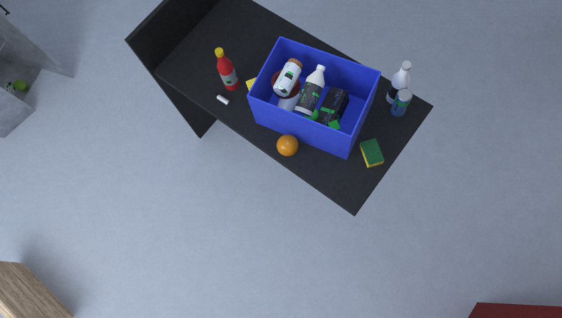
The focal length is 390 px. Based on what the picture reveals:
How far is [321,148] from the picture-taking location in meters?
1.45

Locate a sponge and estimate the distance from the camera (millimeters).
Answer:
[372, 152], 1405 millimeters

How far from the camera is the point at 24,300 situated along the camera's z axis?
6.053 ft

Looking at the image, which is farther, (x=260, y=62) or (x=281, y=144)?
(x=260, y=62)

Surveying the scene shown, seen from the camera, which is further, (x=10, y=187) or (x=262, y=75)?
(x=10, y=187)

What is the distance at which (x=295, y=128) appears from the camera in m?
1.39

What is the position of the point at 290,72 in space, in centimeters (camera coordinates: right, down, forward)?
(3.3, -29.7, 133.9)

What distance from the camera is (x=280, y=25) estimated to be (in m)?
1.67

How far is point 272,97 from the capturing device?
155.3cm

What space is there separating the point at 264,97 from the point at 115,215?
1.28 metres

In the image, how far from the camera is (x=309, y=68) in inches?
58.53

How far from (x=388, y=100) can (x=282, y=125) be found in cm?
42.6

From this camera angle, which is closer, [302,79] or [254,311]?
[302,79]

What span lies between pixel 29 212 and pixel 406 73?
7.244 ft

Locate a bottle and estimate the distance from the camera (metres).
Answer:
(226, 70), 1.447 metres

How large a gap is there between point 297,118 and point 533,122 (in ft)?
5.35

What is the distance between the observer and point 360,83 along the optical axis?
1.42 meters

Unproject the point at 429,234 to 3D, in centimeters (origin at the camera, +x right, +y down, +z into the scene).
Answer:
(77.5, 39.7, 203.8)

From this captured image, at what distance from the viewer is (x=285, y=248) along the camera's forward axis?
207.9 cm
